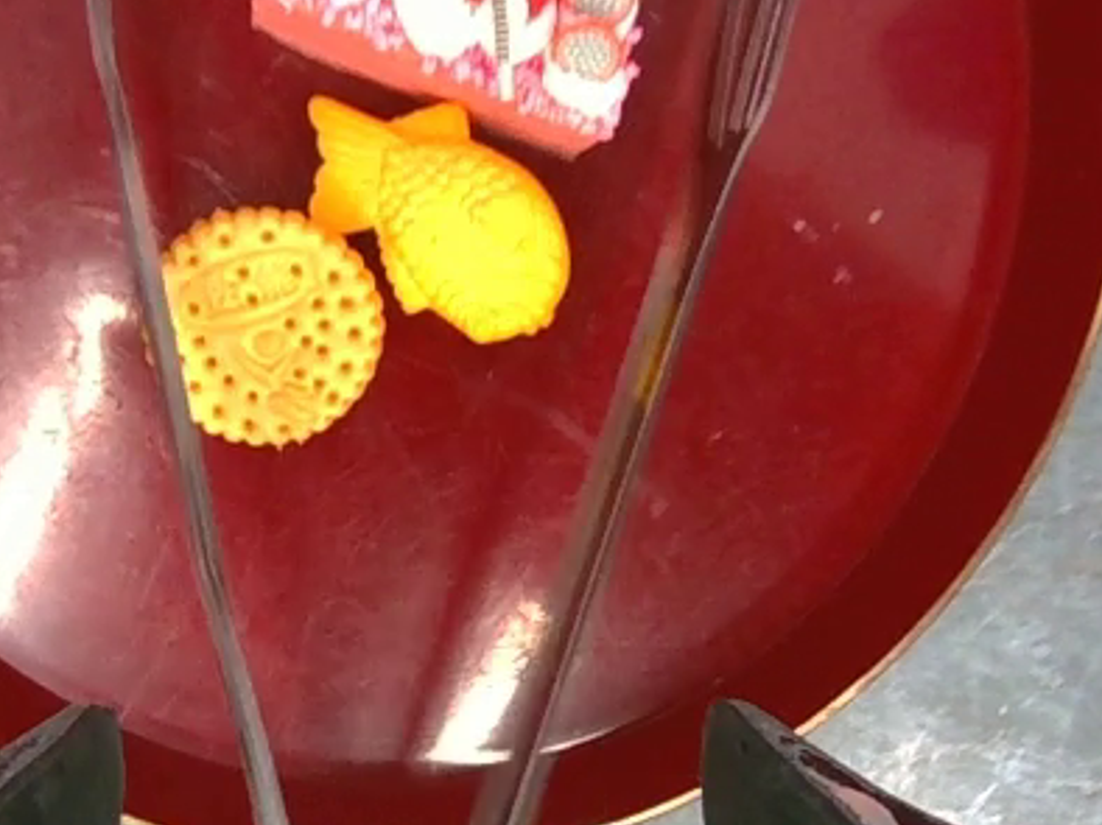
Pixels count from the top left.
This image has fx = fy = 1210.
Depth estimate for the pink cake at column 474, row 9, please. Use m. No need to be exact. Around 0.21m.
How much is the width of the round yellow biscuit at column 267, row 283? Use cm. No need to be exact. I'd estimate 4cm.
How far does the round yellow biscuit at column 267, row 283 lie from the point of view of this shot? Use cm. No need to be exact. Around 24cm.
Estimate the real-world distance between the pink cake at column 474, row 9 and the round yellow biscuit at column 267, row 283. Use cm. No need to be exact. Estimated: 6cm.
